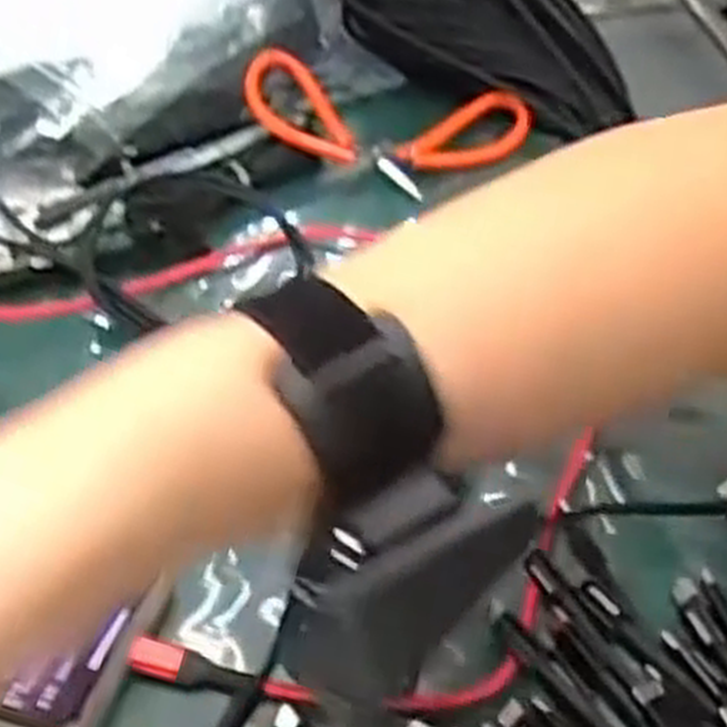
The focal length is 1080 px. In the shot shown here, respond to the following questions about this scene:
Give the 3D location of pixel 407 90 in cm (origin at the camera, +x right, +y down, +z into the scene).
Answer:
(2.6, -15.2, 60.7)

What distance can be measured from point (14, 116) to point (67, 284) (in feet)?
0.313

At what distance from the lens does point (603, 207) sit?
284 mm

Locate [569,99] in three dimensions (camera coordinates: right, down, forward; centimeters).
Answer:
(10.8, -13.7, 56.1)

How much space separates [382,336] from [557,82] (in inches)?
14.28

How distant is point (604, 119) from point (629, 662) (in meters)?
0.330

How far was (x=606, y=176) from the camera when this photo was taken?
0.289 m

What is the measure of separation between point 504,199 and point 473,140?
278mm

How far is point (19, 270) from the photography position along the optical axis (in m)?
0.521

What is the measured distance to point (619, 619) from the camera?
33.0 cm

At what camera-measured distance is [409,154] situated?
1.796 feet

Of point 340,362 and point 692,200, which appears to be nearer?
point 340,362

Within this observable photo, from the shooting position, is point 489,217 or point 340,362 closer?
point 340,362

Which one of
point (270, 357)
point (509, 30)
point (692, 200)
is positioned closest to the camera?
point (270, 357)

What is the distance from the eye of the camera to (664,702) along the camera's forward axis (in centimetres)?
30.0

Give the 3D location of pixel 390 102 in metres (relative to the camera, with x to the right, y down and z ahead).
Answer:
(0.016, -0.146, 0.609)

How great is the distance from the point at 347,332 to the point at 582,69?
0.374 meters

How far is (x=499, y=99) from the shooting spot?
0.569 meters

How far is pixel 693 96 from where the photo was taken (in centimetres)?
262.3

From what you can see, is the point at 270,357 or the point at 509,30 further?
the point at 509,30

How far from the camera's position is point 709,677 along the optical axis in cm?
31.2

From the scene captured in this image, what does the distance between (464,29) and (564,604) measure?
33.8 cm

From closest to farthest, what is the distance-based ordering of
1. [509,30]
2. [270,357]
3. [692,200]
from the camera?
1. [270,357]
2. [692,200]
3. [509,30]
